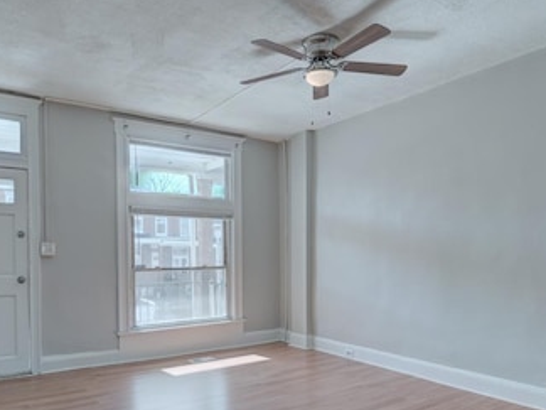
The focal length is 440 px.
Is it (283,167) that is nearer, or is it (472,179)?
(472,179)

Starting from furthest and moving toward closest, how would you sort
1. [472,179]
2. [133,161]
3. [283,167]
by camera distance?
[283,167], [133,161], [472,179]

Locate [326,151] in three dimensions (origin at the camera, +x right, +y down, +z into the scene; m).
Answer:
(0.63, -0.61, 5.54)

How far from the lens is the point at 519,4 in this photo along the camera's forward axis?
3.09 metres

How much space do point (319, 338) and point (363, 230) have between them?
59.4 inches

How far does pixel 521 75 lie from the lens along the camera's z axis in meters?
3.80

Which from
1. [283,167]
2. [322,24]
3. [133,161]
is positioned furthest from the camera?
[283,167]

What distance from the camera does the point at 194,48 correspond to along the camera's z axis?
11.4 feet

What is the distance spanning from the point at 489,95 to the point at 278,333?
3.74 meters

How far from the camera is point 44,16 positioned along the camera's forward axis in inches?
118

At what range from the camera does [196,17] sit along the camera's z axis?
10.1ft

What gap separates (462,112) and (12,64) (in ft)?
12.8

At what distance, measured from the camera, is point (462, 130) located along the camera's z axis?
13.6ft

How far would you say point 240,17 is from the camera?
3088 mm

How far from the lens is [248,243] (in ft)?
18.8

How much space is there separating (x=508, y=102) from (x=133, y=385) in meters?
4.05

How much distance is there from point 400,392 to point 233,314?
246cm

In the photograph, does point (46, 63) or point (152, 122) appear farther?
point (152, 122)

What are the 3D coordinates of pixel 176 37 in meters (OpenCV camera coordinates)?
(-0.72, -1.18, 3.34)

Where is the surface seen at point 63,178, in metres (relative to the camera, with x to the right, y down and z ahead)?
(-2.20, -0.25, 4.49)

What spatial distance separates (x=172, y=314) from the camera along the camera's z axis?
16.8 feet

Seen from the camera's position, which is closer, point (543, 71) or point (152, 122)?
point (543, 71)

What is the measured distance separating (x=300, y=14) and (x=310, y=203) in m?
2.89
